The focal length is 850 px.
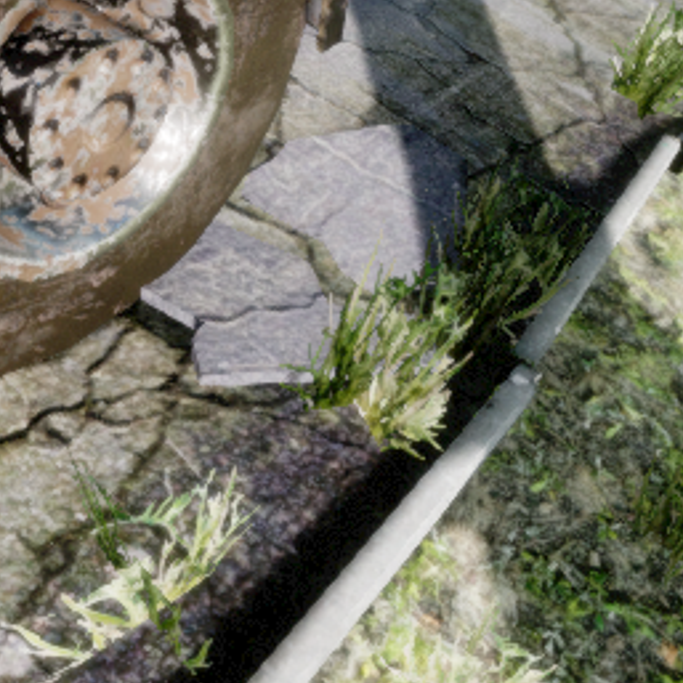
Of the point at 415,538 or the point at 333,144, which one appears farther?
the point at 333,144

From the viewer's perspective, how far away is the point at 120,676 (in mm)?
1734

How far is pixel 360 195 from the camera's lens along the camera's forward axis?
268 centimetres

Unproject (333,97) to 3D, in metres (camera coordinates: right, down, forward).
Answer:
(-0.01, -0.87, 3.07)

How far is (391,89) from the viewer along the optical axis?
3.19 m

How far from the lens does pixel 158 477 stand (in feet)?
6.61

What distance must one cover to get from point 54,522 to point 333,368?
0.72 m

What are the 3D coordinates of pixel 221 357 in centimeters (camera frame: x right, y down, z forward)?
(-27, 4, 214)

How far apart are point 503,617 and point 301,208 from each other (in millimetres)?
1347

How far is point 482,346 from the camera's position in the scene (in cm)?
227

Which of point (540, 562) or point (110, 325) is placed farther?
point (110, 325)

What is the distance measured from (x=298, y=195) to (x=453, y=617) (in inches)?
53.5

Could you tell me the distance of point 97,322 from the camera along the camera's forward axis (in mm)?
2186

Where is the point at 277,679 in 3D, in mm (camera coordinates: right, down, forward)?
(-107, 632, 1635)

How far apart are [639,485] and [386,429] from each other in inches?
25.6

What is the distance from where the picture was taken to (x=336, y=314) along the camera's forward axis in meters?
2.38

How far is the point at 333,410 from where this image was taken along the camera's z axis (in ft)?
7.28

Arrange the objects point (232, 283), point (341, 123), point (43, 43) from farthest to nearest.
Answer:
1. point (341, 123)
2. point (232, 283)
3. point (43, 43)

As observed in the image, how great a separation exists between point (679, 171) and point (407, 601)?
2.20 meters

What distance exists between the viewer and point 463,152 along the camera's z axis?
304 cm

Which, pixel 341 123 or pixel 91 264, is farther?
pixel 341 123

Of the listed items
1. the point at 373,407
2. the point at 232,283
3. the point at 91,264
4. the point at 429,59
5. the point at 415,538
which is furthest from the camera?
the point at 429,59

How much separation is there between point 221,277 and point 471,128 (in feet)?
4.18
